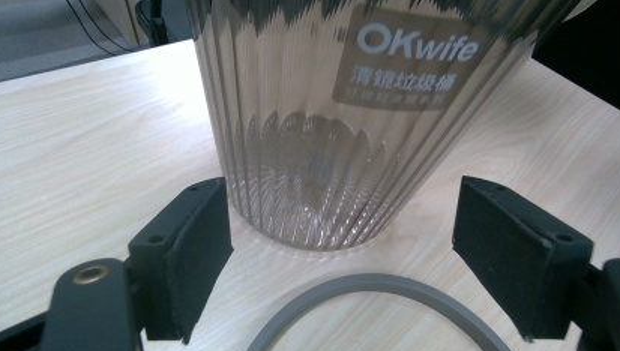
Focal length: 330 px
Locate the bin with one point. -> 323,132
Distance of the point at 430,210 relative to the point at 457,269? Reply in plain English. -> The Euclidean distance from the point at 457,269 to the point at 430,210 measures 5.8 centimeters.
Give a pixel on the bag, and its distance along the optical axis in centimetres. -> I can't tell, because I don't see any bag.
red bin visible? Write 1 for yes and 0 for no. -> 0
